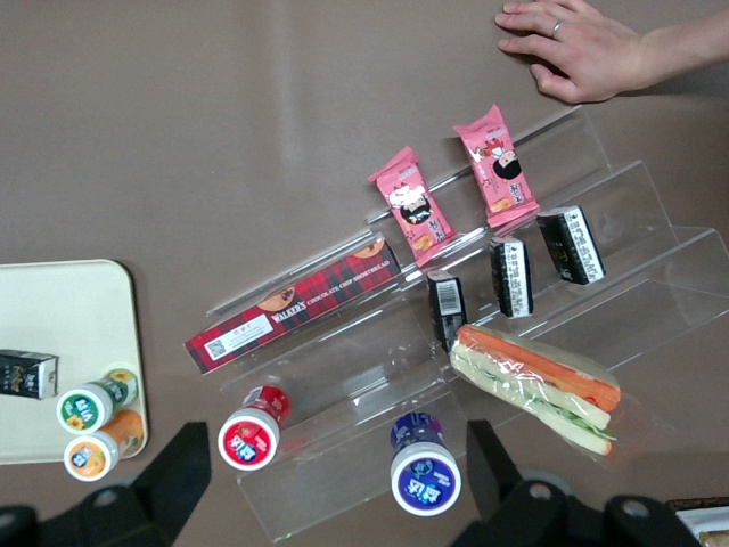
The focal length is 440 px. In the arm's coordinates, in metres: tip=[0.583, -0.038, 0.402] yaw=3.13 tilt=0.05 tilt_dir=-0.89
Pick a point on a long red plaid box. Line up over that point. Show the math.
Long red plaid box: pixel (370, 267)
Where the gripper would land: (374, 286)
Gap right in the image ≈ 0.001 m
Gap up in the image ≈ 0.034 m
Image right, in the arm's axes = (cos(yaw), sin(yaw)) = (cos(3.13), sin(3.13)) = (-1.000, 0.012)
Image up, in the arm's axes = (-sin(yaw), cos(yaw)) = (-0.012, -1.000)
Move = gap right × image right + gap up × image up = 0.001 × (-1.000, 0.012) + 0.034 × (-0.012, -1.000) = (-0.001, -0.034) m
New position = tip + move = (0.583, -0.038) + (-0.001, -0.034) = (0.582, -0.072) m
Length of the move = √((-0.001)² + (-0.034)²) = 0.034 m
Already lined up (within 0.02 m)? 0.034 ≥ 0.02, so no
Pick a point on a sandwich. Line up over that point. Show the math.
Sandwich: pixel (560, 386)
Where the gripper would land: (374, 286)
Gap right in the image ≈ 0.152 m
Gap up in the image ≈ -0.054 m
Image right, in the arm's axes = (cos(yaw), sin(yaw)) = (cos(3.13), sin(3.13)) = (-1.000, 0.012)
Image up, in the arm's axes = (-sin(yaw), cos(yaw)) = (-0.012, -1.000)
Move = gap right × image right + gap up × image up = 0.152 × (-1.000, 0.012) + (-0.054) × (-0.012, -1.000) = (-0.151, 0.056) m
New position = tip + move = (0.583, -0.038) + (-0.151, 0.056) = (0.432, 0.018) m
Length of the move = √((-0.151)² + 0.056²) = 0.161 m
Already lined up (within 0.02 m)? 0.161 ≥ 0.02, so no
